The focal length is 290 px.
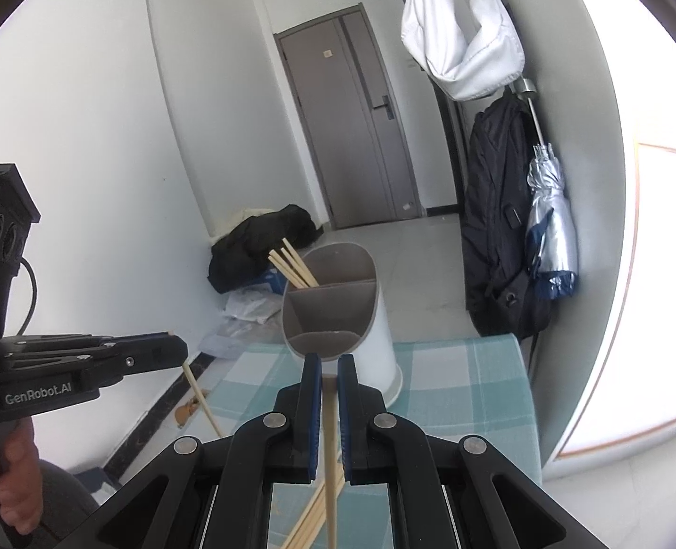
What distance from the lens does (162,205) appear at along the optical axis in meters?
1.061

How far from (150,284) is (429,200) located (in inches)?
85.31

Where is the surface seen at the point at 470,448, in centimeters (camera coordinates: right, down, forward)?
(3.6, 4.6, 6.2)

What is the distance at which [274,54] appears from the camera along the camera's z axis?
78.95 inches

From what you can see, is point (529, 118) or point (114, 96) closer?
point (529, 118)

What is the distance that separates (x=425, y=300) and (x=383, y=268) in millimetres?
460

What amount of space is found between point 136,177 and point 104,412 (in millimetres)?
920

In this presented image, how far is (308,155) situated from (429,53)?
2.238 metres

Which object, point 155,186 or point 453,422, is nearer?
point 453,422

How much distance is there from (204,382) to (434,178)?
2.209m

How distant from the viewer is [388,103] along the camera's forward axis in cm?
205.7

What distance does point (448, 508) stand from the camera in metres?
0.045

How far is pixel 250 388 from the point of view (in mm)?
396

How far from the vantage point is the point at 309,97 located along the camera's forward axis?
2199 mm

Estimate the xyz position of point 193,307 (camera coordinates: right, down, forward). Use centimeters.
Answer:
(-64.9, 14.2, 118.5)

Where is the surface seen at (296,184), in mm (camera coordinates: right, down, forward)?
(-338, -743, 2300)

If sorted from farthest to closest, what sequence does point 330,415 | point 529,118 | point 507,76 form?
point 529,118, point 507,76, point 330,415

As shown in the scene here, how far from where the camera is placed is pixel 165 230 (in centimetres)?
108.0

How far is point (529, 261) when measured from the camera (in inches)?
14.54

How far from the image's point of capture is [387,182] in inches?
94.58

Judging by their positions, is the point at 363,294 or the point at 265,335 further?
the point at 265,335

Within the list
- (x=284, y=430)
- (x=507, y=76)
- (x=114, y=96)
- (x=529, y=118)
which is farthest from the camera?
(x=114, y=96)

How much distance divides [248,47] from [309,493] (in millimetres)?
2599
